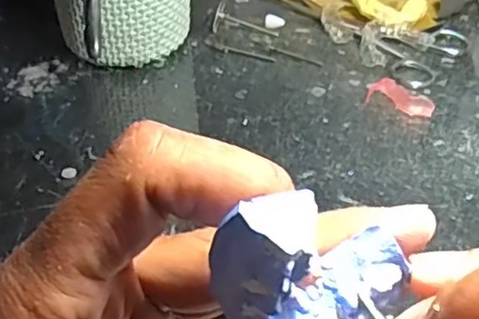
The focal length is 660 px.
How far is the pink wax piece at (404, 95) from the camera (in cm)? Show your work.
Edges: (367, 87), (434, 108)
True size: about 4.4 cm
Apparent size = sqrt((434 - 367)^2 + (108 - 87)^2) = 70 px
Depth = focal length * true size / apparent size = 660 * 4.4 / 70 = 41.5 cm
